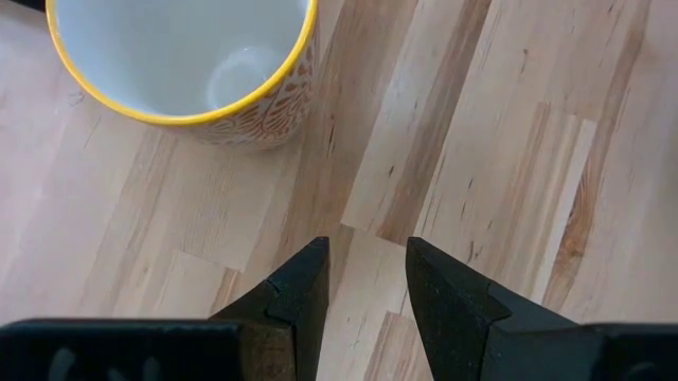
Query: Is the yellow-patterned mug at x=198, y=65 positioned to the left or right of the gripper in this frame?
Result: Left.
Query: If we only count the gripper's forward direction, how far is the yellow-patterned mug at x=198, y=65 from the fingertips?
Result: 0.12 metres.
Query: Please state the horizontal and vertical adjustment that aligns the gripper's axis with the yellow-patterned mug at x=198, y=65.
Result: Left 0.09 metres; up 0.06 metres.
